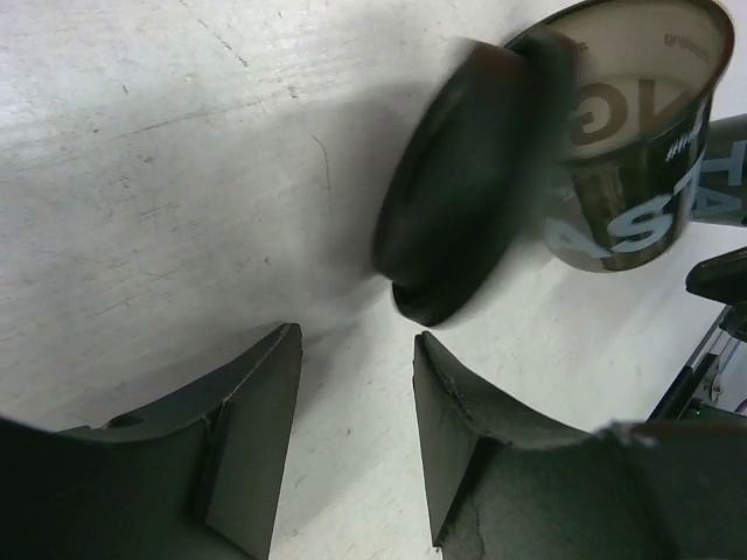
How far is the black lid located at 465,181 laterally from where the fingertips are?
0.025 meters to the right.
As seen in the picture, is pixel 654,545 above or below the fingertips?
Below.
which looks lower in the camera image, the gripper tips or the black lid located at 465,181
The gripper tips.
